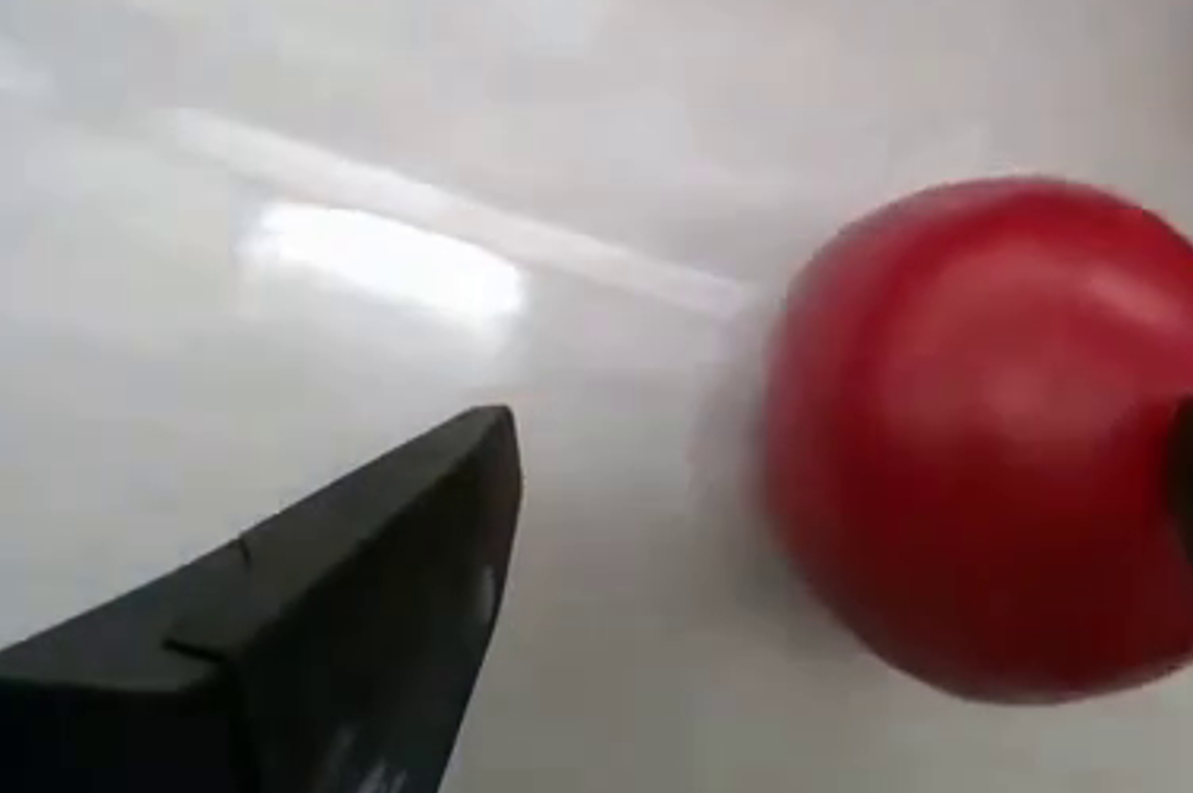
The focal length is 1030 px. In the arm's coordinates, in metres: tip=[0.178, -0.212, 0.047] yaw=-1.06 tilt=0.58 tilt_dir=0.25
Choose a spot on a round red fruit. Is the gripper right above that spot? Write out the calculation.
Round red fruit: at (1023, 432)
Spot straight below the gripper: (825, 454)
Gap right in the image ≈ 0.019 m
Gap up in the image ≈ 0.002 m
Image right, in the arm's axes = (cos(yaw), sin(yaw)) = (cos(-1.06), sin(-1.06)) = (0.489, -0.872)
Image up, in the arm's axes = (-sin(yaw), cos(yaw)) = (0.872, 0.489)
Move = gap right × image right + gap up × image up = 0.019 × (0.489, -0.872) + 0.002 × (0.872, 0.489) = (0.011, -0.016) m
Target = tip + move = (0.178, -0.212) + (0.011, -0.016) = (0.189, -0.228) m
Distance to move = √(0.011² + (-0.016)²) = 0.019 m
Lined up (within 0.02 m)? 0.019 < 0.02, so yes
